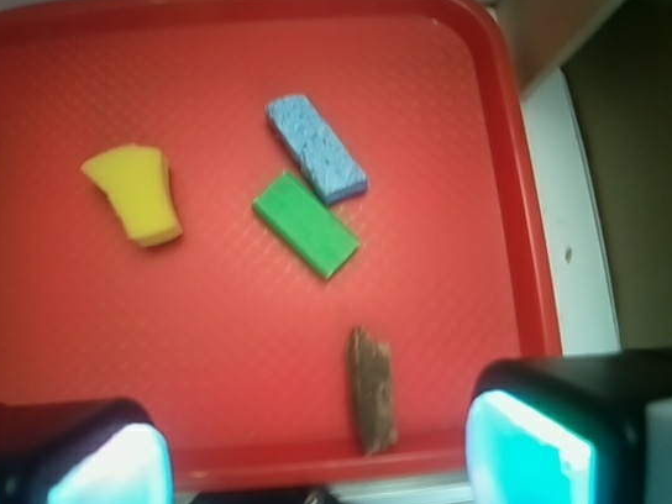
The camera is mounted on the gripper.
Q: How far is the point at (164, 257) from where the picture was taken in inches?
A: roughly 9.1 inches
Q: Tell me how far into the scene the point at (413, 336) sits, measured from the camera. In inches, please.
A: roughly 9.4 inches
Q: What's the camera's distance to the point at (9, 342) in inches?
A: roughly 8.5 inches
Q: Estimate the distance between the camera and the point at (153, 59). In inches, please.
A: roughly 9.9 inches
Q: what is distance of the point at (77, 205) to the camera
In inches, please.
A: roughly 9.1 inches
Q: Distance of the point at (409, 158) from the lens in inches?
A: roughly 10.1 inches
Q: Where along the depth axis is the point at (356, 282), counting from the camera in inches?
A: roughly 9.5 inches
